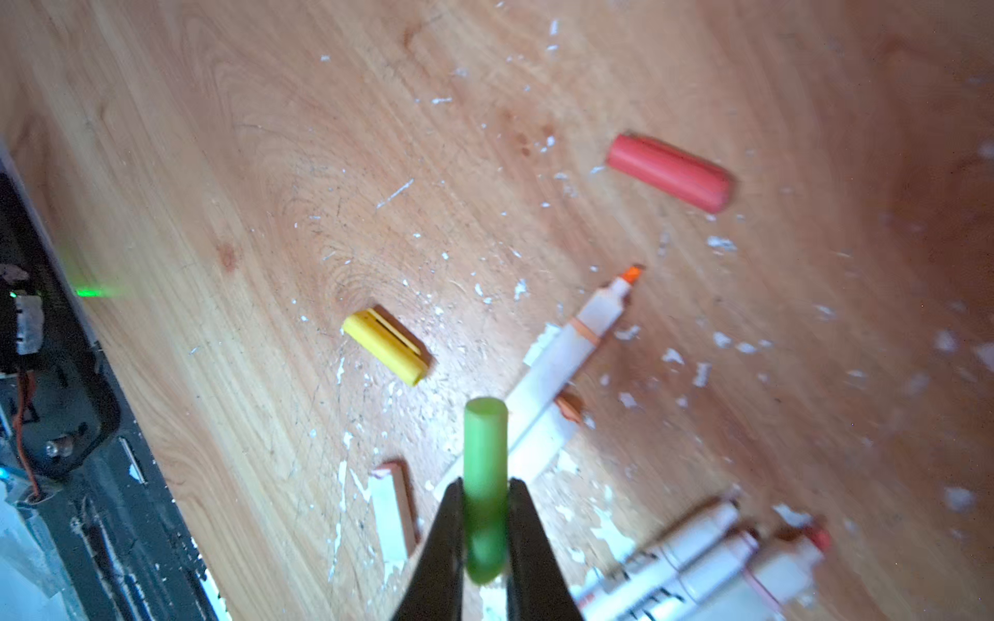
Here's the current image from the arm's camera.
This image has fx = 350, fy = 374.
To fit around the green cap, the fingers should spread 1.1 centimetres.
